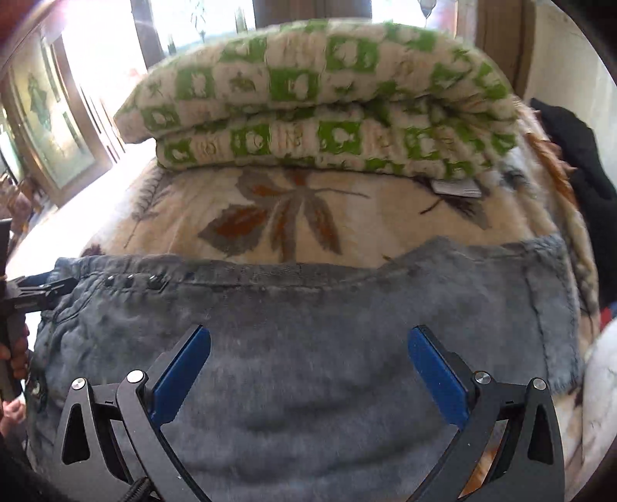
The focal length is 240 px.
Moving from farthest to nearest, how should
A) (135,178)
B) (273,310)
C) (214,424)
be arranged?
(135,178) > (273,310) > (214,424)

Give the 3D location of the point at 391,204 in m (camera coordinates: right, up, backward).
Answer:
(0.081, 0.051, -0.213)

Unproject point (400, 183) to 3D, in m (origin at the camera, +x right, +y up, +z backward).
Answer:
(0.099, 0.077, -0.228)

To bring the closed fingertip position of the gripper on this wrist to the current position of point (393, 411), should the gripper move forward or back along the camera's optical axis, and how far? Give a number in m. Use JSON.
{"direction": "back", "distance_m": 0.026}

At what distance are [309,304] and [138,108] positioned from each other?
0.829ft

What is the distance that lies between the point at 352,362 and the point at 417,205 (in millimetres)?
165

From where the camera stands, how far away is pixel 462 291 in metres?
0.125

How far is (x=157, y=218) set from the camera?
8.79 inches

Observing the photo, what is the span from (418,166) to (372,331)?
0.582ft

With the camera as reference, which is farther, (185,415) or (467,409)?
(185,415)

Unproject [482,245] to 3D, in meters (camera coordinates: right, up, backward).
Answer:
(0.164, 0.011, -0.178)

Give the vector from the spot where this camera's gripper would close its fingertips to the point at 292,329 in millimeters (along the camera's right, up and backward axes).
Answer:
(-10, -10, -20)

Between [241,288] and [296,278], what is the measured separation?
0.137ft

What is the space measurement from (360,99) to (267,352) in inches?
8.85

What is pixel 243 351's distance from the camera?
14.4 centimetres

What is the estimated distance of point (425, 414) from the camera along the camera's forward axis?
9.7 cm

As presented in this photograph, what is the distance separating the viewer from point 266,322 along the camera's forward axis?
15.5cm

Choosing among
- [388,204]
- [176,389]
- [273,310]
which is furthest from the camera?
[388,204]

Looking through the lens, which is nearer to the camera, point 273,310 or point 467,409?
point 467,409

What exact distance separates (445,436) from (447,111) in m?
0.282

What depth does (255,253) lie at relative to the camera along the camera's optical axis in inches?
7.61

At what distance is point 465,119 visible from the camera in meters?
0.173

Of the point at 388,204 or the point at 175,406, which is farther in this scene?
the point at 388,204

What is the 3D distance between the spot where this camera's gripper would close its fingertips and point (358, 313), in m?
0.034

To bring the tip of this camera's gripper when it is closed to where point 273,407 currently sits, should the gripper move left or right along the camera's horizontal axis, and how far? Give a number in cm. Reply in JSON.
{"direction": "left", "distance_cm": 2.0}

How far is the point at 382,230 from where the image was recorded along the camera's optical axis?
0.198m

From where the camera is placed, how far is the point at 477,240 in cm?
18.4
